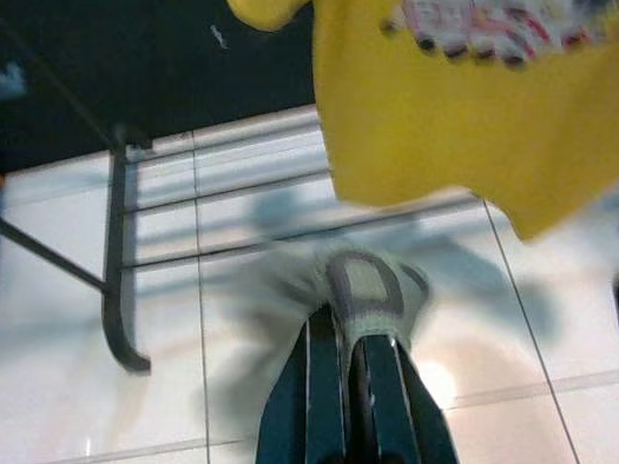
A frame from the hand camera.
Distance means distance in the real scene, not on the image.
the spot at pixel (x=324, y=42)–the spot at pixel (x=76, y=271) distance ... 493 millimetres
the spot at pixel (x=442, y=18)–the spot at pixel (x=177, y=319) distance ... 690 millimetres
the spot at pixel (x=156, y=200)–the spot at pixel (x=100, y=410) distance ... 413 millimetres
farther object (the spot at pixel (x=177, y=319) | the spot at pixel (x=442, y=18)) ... The spot at pixel (x=177, y=319)
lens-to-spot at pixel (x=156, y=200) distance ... 998 millimetres
